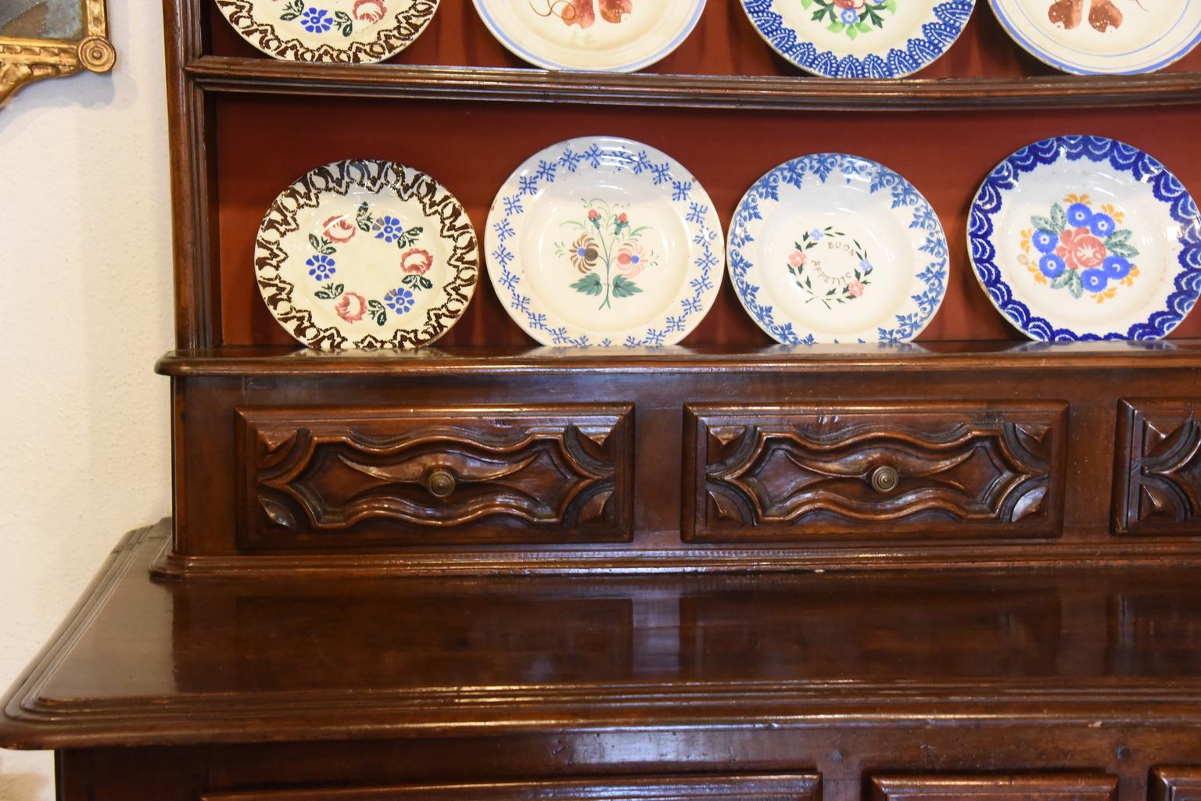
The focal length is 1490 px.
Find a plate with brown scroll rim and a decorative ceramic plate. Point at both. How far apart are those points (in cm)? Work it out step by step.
Plate with brown scroll rim: at (365, 256), depth ≈ 151.8 cm
Decorative ceramic plate: at (603, 245), depth ≈ 154.8 cm
Offset in the image plane ≈ 24.3 cm
Depth offset = 154.8 - 151.8 = 3.0 cm
Distance = √(offset in the image plane² + depth offset²) = √(24.3² + 3.0²) = 24.5 cm
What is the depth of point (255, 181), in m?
1.530
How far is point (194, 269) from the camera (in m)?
1.407
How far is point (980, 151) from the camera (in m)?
1.605
